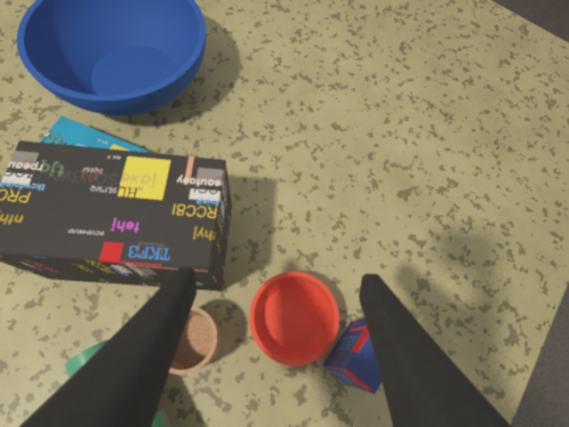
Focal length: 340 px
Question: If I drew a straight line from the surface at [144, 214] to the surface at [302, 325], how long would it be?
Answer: ~0.129m

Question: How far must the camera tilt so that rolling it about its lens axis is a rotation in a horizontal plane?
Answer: ~23 deg

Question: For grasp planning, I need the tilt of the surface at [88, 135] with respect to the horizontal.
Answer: ~0 deg

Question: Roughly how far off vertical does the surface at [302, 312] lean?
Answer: ~90 deg

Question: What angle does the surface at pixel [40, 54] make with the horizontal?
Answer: ~70 deg

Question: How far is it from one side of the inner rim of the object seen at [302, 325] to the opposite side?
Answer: ~0.054m

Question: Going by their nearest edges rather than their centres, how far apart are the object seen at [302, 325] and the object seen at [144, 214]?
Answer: ~0.024m

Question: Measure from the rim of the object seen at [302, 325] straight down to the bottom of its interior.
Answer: ~0.016m

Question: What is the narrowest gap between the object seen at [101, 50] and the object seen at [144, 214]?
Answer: ~0.049m

